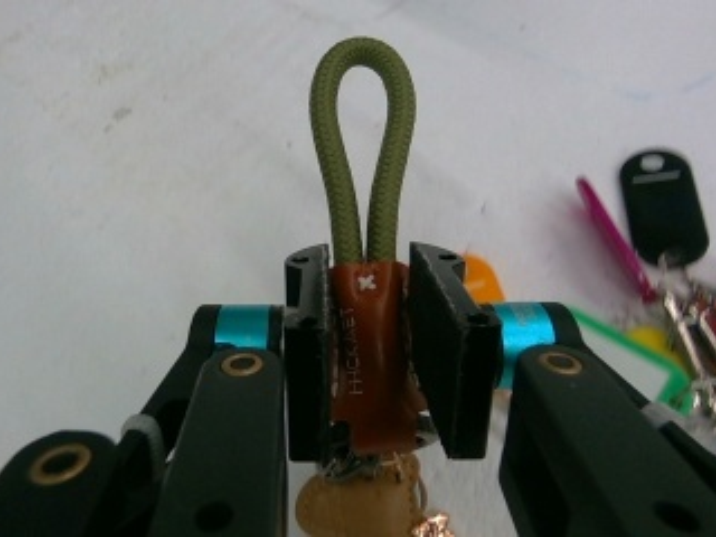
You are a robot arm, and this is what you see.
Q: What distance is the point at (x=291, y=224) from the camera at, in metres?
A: 0.184
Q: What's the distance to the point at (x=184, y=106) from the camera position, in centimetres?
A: 21.5
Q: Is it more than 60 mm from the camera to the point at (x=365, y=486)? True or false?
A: true
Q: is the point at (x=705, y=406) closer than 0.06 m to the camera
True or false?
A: false
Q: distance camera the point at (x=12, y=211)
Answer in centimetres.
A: 19.4
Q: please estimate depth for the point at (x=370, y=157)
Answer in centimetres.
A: 19.7
